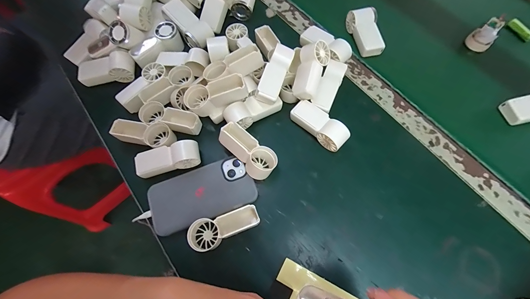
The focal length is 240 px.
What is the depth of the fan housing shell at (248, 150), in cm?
35.5
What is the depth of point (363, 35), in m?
0.44
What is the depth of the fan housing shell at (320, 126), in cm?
37.8
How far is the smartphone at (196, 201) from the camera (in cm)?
35.1
